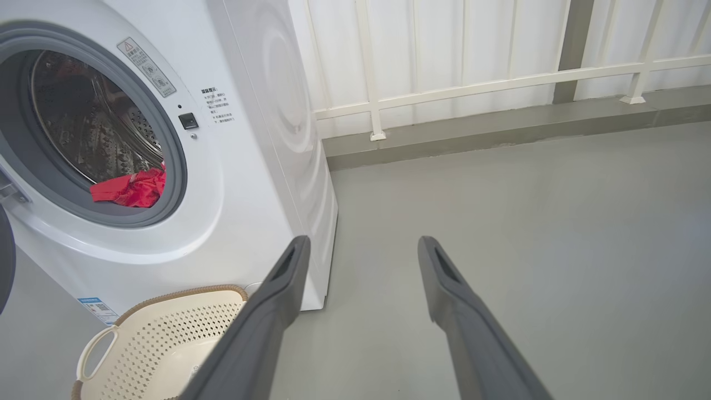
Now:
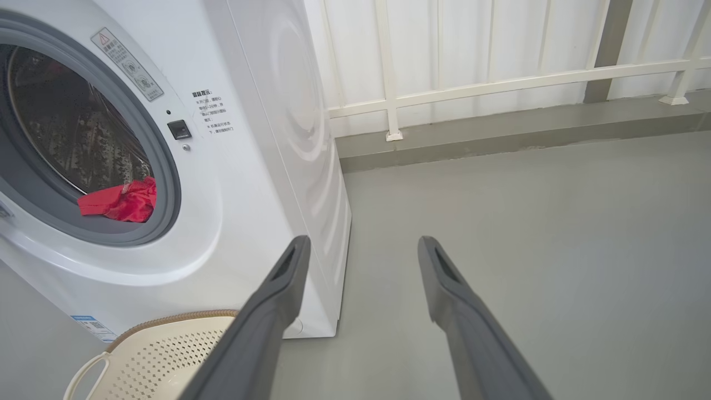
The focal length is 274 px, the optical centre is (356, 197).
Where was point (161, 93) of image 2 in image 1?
[174, 90]
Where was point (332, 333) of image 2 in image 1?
[320, 306]
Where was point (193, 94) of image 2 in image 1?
[202, 91]
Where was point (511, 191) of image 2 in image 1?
[483, 183]
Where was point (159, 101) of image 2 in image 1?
[172, 97]
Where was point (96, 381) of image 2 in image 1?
[106, 351]
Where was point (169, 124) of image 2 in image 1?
[179, 117]
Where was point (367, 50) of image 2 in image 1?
[351, 56]
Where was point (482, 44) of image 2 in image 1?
[457, 50]
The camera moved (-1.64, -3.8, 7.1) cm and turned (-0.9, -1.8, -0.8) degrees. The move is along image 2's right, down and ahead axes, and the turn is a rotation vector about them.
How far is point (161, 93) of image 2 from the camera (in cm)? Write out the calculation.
Match in image 1: (174, 90)
Lens distortion: small
Corrected for the turn = (174, 90) rotated by (0.9, 1.8, 0.8) degrees = (187, 85)
Disparity in x = 187 − 161 = 26 px
Pixels from centre = 187 − 356 = -169 px
Depth = (focal length × move right − pixels from centre × move ahead) ÷ disparity = (274 × (-1.64) − (-169) × 7.1) ÷ 26 = (-449.36 − (-1199.9)) ÷ 26 = 750.54 ÷ 26 = 28.9 cm
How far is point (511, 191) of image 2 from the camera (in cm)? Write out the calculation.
Match in image 1: (483, 183)
Lens distortion: small
Corrected for the turn = (483, 183) rotated by (0.9, 1.8, 0.8) degrees = (494, 180)
Disparity in x = 494 − 511 = -17 px
Pixels from centre = 494 − 356 = 138 px
Depth = (focal length × move right − pixels from centre × move ahead) ÷ disparity = (274 × (-1.64) − 138 × 7.1) ÷ (-17) = (-449.36 − 979.8) ÷ (-17) = -1429.16 ÷ (-17) = 84.1 cm
